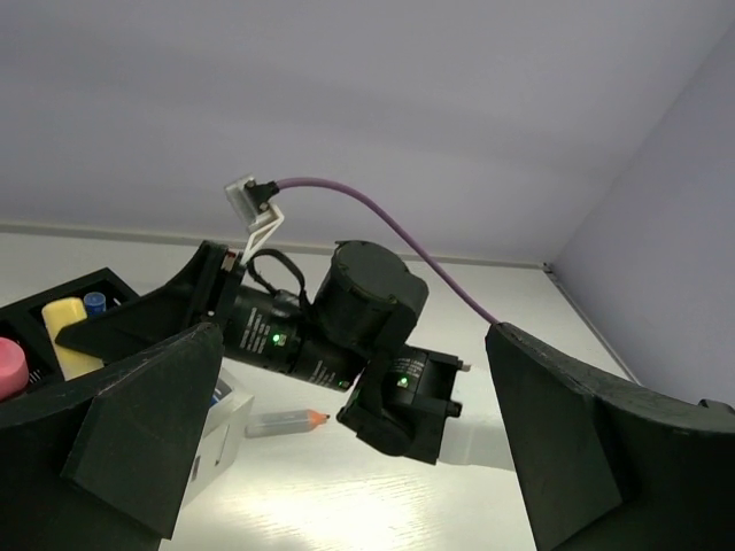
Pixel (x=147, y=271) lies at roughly twenty-six inches from the camera.
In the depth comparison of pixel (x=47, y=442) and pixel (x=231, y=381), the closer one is pixel (x=47, y=442).
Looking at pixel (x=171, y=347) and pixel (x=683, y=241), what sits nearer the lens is pixel (x=171, y=347).
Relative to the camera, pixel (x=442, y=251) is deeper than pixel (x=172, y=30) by seventeen inches.
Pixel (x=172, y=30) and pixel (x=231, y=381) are eighteen inches apart.
